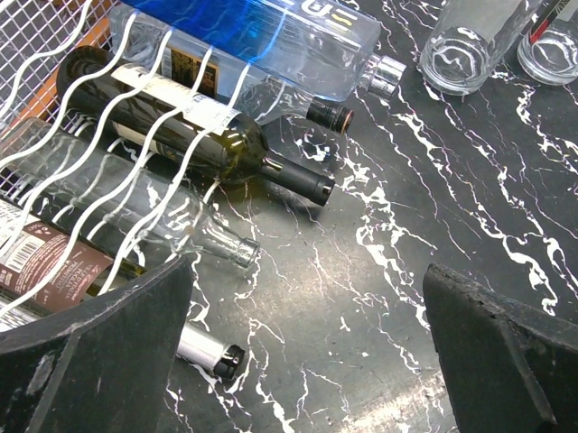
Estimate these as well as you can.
**Question:** tcp to the white label at (217, 115) along the approach axis, how far
Round it. Tell me briefly.
**Answer:** Close to 0.23 metres.

**Question:** How far in front of the end effector tip, along its axis, is the brown-labelled bottle at (17, 253)? Round it. Tell me briefly.
**Answer:** Close to 0.09 metres.

**Question:** Could you tell me how far to the left or right the white label at (217, 115) is from the fingers? Round it. Tell me briefly.
**Answer:** 0.09 metres left, more or less.

**Question:** How far to the side of the end effector does the brown-labelled bottle at (17, 253) lie? Round it. Reply in plain English.
**Answer:** 0.23 metres left to line up with the brown-labelled bottle at (17, 253).

